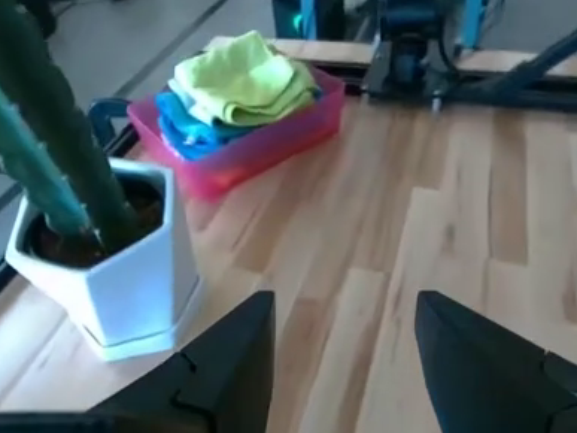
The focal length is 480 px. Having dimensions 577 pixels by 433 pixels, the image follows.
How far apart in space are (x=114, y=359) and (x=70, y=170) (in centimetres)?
20.1

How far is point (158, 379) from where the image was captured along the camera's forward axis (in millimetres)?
65

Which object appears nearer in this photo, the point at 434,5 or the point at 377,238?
the point at 377,238

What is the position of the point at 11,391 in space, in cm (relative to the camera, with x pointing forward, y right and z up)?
(44.6, -25.4, -16.1)

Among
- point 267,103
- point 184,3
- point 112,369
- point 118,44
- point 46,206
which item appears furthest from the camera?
point 184,3

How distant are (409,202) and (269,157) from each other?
19.1cm

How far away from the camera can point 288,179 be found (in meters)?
0.63

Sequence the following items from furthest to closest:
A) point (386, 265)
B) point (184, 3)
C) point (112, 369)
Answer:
point (184, 3)
point (386, 265)
point (112, 369)

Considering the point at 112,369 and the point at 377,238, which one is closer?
the point at 112,369

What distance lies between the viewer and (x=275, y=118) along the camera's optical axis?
2.009 ft

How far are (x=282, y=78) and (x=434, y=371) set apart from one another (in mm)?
576

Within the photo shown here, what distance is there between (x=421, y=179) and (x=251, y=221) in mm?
218

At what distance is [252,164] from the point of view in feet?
2.06

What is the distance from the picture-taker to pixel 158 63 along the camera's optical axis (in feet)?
9.39

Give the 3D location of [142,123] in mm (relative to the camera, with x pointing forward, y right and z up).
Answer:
(692, -204, 131)

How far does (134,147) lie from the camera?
0.70m

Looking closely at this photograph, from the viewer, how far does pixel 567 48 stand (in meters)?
0.62

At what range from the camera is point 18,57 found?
0.28 meters

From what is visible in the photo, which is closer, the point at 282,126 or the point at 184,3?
the point at 282,126

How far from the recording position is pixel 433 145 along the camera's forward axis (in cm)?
65.0

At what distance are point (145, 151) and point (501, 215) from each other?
1.568ft

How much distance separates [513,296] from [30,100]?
1.425 feet

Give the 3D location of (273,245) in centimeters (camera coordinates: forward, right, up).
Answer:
(54.5, -1.6, -3.3)
